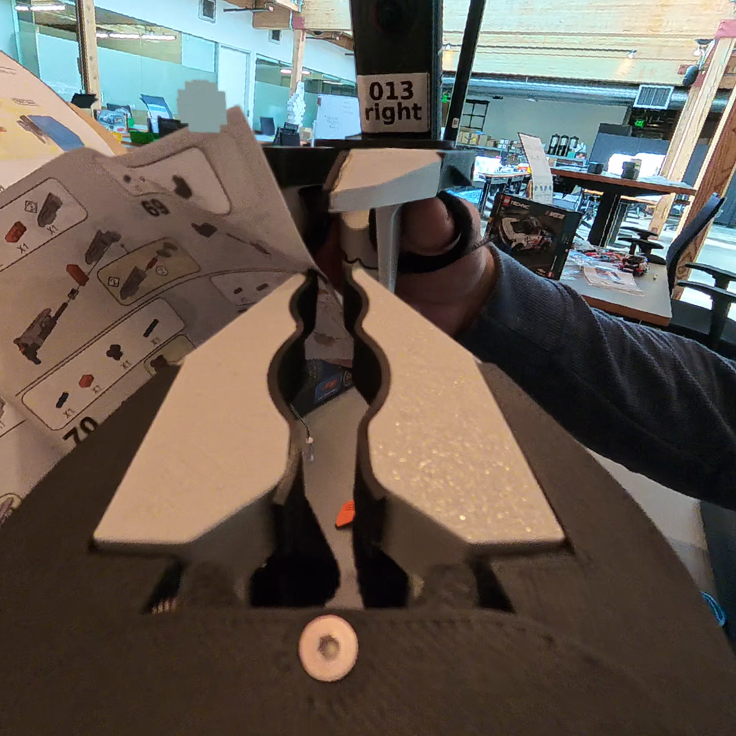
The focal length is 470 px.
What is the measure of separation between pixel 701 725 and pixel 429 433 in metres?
0.044

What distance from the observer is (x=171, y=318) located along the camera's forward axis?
204 mm

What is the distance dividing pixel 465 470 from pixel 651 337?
0.985ft

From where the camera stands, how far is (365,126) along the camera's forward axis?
254 millimetres

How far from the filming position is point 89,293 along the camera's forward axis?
18.6cm

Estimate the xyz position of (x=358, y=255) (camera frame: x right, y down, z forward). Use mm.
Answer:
(-5, -51, 203)

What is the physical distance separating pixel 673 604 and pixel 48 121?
345 millimetres

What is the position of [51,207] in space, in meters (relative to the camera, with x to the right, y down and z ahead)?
(-0.115, -0.059, 0.155)

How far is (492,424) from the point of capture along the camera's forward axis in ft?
0.276

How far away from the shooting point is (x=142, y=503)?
2.67 inches

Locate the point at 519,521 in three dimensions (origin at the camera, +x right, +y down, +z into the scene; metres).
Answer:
(0.021, 0.021, 0.070)

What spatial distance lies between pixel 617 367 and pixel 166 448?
0.969 feet

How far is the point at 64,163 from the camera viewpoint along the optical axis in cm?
13.9

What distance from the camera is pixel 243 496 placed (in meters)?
0.069

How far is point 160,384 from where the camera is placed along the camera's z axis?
0.287ft

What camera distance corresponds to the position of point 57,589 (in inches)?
2.29
